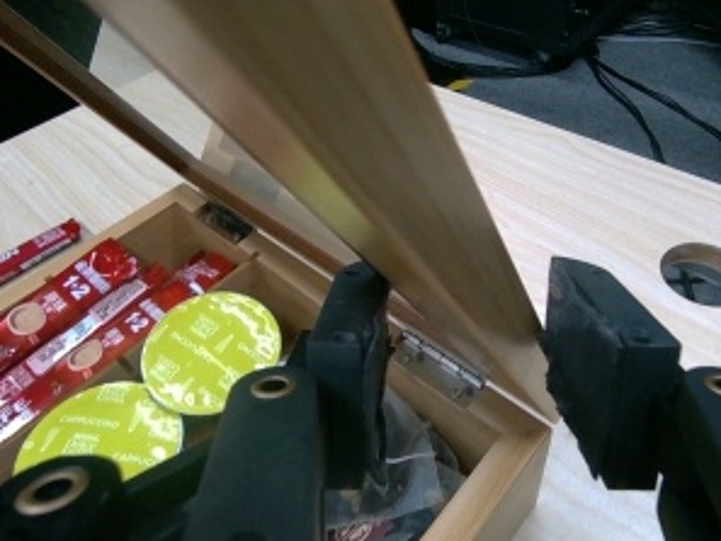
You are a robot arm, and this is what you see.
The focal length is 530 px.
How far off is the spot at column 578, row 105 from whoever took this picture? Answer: 150.5 cm.
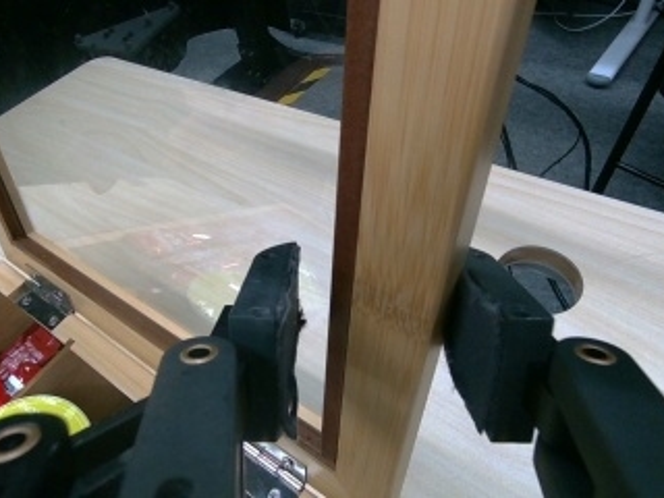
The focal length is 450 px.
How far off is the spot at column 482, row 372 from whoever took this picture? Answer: 7.7 cm.
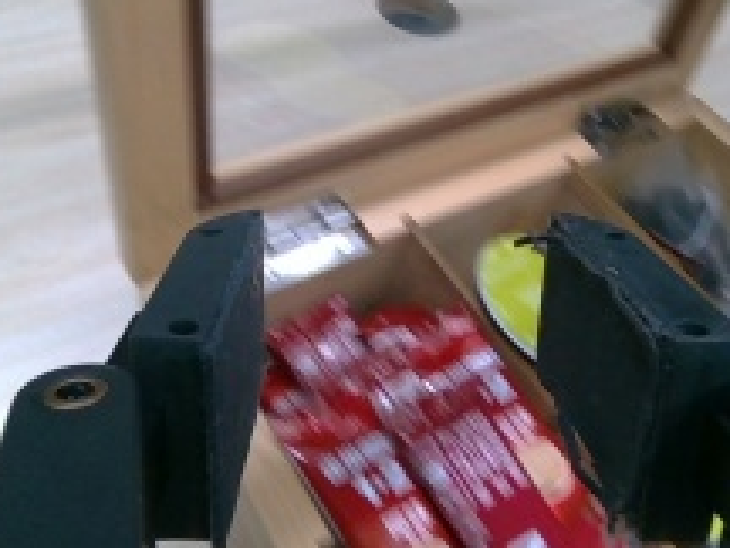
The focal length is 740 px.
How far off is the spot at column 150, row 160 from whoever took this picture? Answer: 17.2 cm.
